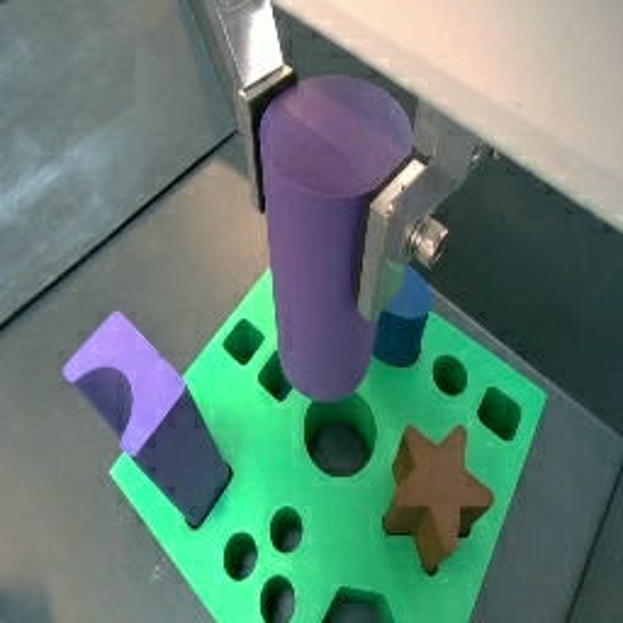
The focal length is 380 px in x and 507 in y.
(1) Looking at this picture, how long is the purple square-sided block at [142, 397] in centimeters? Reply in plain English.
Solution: The estimate for the length of the purple square-sided block at [142, 397] is 11.7 cm.
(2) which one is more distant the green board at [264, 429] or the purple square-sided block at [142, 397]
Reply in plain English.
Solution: Between the green board at [264, 429] and the purple square-sided block at [142, 397], the more distant from the lens is the green board.
